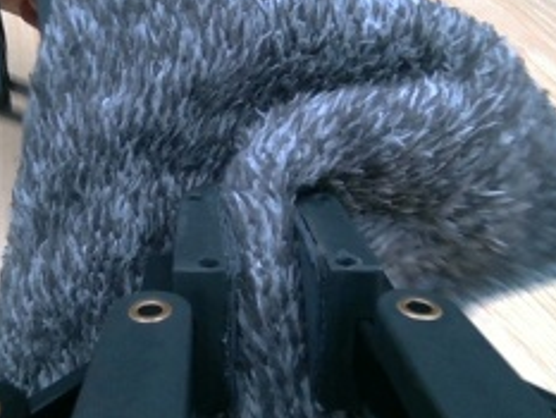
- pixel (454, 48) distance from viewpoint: 0.099 metres.
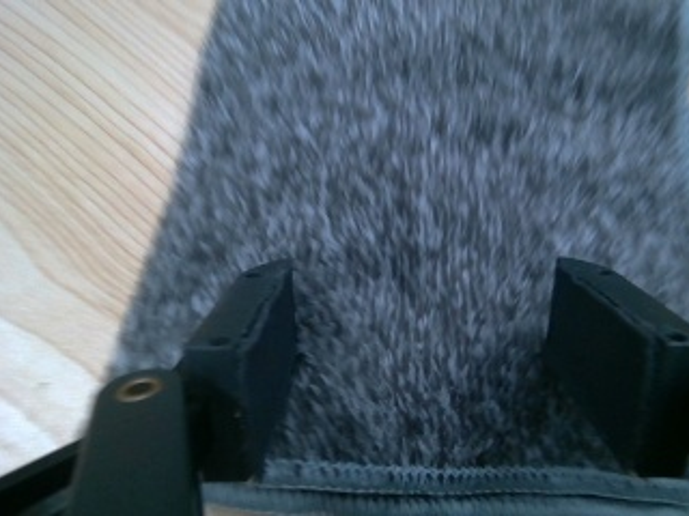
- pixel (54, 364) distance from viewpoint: 0.113 metres.
